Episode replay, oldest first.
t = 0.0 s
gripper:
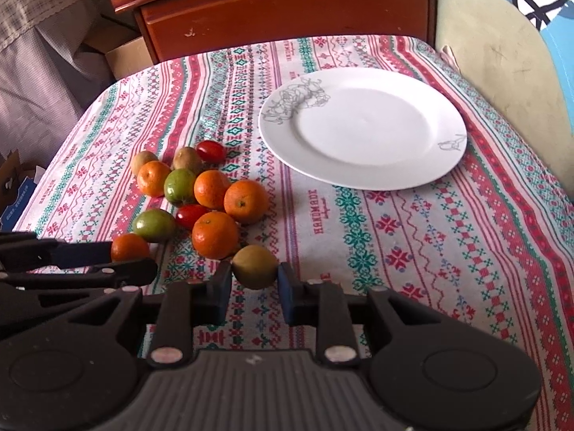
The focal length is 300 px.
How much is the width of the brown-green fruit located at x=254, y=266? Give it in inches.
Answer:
0.9 inches
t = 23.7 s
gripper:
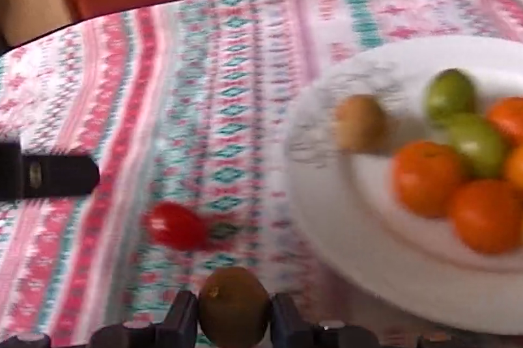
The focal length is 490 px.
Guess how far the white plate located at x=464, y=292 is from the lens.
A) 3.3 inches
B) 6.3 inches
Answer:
B
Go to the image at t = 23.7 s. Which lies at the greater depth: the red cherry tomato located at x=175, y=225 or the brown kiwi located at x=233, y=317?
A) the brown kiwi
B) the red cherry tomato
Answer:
B
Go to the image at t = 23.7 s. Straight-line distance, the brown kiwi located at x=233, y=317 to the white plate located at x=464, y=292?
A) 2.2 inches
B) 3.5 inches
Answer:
B
